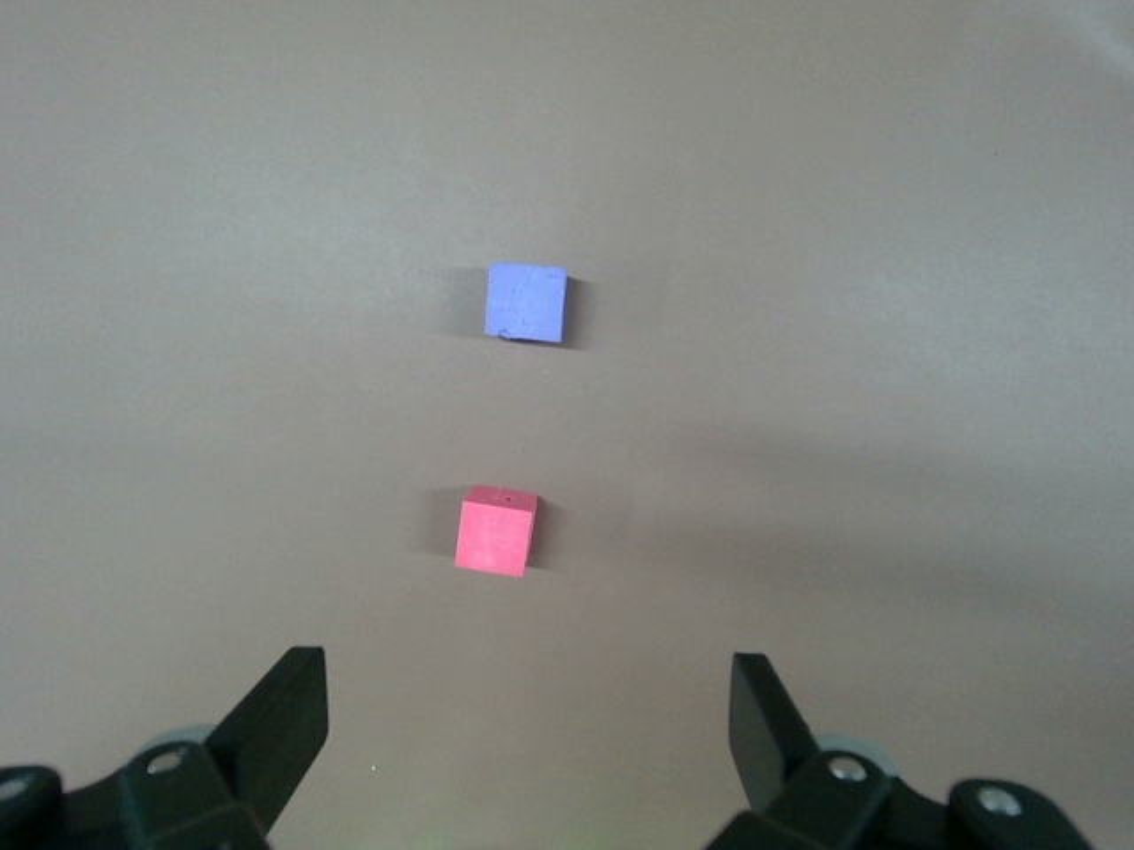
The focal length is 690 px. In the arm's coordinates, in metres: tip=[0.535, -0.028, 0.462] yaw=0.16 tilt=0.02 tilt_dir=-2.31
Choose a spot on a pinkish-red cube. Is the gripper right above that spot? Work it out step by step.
Pinkish-red cube: pixel (493, 533)
Going straight down, the gripper lands at: (571, 448)
Error right in the image ≈ -0.066 m
Error up in the image ≈ -0.064 m
Image right, in the arm's axes = (cos(yaw), sin(yaw)) = (cos(0.16), sin(0.16)) = (0.987, 0.159)
Image up, in the arm's axes = (-sin(yaw), cos(yaw)) = (-0.159, 0.987)
Move = error right × image right + error up × image up = -0.066 × (0.987, 0.159) + (-0.064) × (-0.159, 0.987) = (-0.055, -0.074) m
Target = tip + move = (0.535, -0.028) + (-0.055, -0.074) = (0.480, -0.102) m
Distance to move = √((-0.055)² + (-0.074)²) = 0.092 m
Lined up (within 0.02 m)? 0.092 ≥ 0.02, so no
